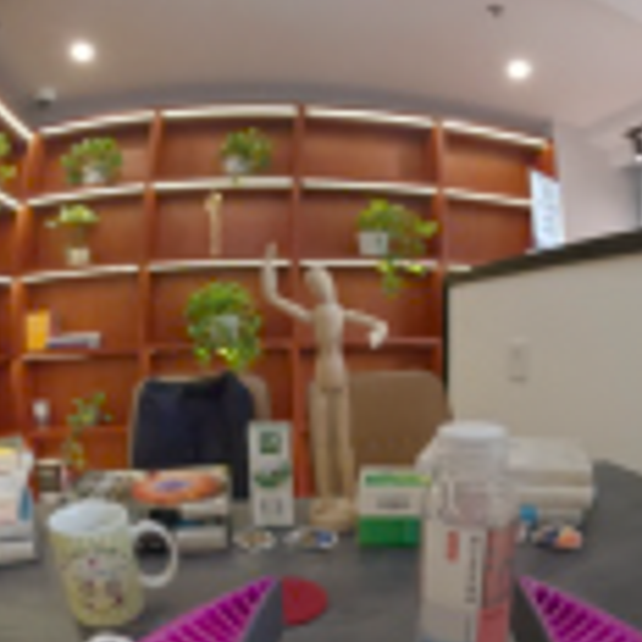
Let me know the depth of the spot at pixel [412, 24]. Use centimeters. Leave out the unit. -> 191.9
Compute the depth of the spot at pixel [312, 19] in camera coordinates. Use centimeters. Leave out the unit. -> 190.6
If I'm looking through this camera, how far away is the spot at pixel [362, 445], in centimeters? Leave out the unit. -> 120.2
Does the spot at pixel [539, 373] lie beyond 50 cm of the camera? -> yep
